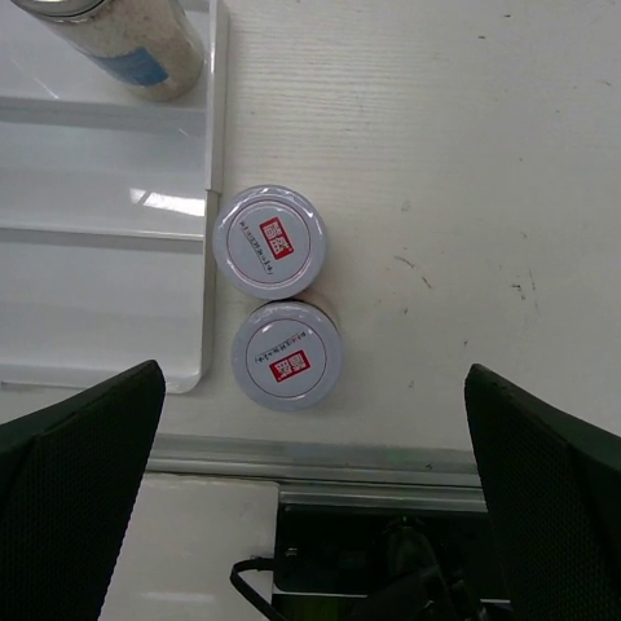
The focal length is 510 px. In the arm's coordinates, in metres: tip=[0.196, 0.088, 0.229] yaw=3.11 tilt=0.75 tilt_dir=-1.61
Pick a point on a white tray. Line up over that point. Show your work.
White tray: at (70, 194)
Where the gripper would land: (321, 316)
Offset right in the image: about -0.176 m
Offset up in the image: about 0.074 m
Image right, in the arm's axes = (cos(yaw), sin(yaw)) = (cos(3.11), sin(3.11)) = (-1.000, 0.032)
Image up, in the arm's axes = (-sin(yaw), cos(yaw)) = (-0.032, -1.000)
Move = offset right * image right + offset up * image up = -0.176 * (-1.000, 0.032) + 0.074 * (-0.032, -1.000) = (0.174, -0.080) m
Target = tip + move = (0.196, 0.088) + (0.174, -0.080) = (0.370, 0.008) m
Length of the move = sqrt(0.174^2 + (-0.080)^2) = 0.192 m
Lined up before moving (within 0.02 m)? 0.192 >= 0.02, so no
